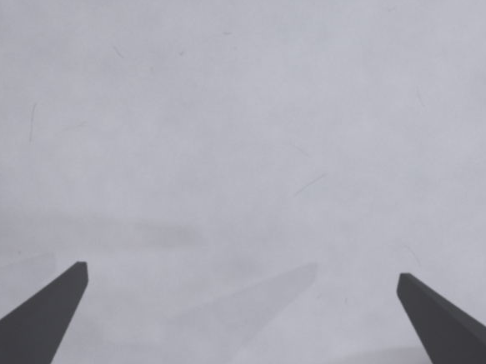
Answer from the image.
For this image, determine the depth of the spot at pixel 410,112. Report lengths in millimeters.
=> 142 mm from the camera.
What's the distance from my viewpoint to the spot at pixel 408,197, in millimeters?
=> It's roughly 151 mm from the lens.
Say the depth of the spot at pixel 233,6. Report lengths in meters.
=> I'd say 0.131 m.
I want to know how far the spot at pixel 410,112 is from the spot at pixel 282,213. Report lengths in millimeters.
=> The distance is about 58 mm.
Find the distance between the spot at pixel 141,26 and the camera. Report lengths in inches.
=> Maybe 5.2 in.
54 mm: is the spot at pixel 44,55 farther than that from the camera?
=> Yes.
